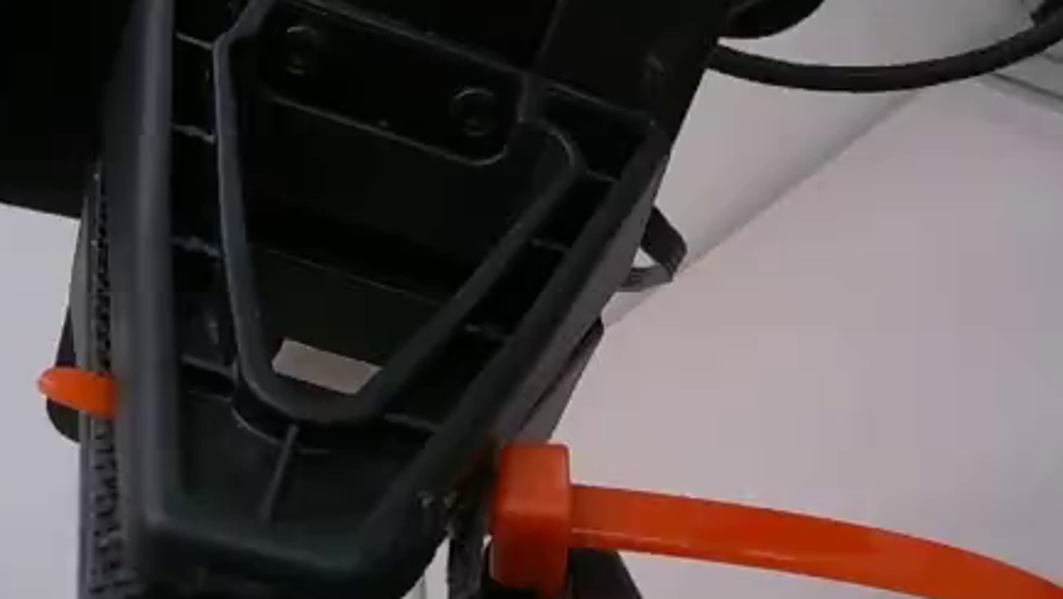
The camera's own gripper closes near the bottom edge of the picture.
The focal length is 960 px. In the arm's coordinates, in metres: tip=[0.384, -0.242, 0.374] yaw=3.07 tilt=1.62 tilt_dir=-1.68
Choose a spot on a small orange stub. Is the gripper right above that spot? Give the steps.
Small orange stub: at (531, 509)
Spot straight below the gripper: (548, 570)
Gap right in the picture: about 0.010 m
Gap up in the picture: about -0.011 m, ignoring height (the point only appears above the landing spot because of the viewpoint)
Picture right, in the arm's axes = (cos(yaw), sin(yaw)) = (cos(3.07), sin(3.07)) = (-0.997, 0.072)
Picture up, in the arm's axes = (-sin(yaw), cos(yaw)) = (-0.072, -0.997)
Move = gap right * picture right + gap up * picture up = 0.010 * (-0.997, 0.072) + (-0.011) * (-0.072, -0.997) = (-0.009, 0.012) m
New position = tip + move = (0.384, -0.242) + (-0.009, 0.012) = (0.375, -0.230) m
Distance to move = sqrt((-0.009)^2 + 0.012^2) = 0.015 m
Lined up (within 0.02 m)? 0.015 < 0.02, so yes
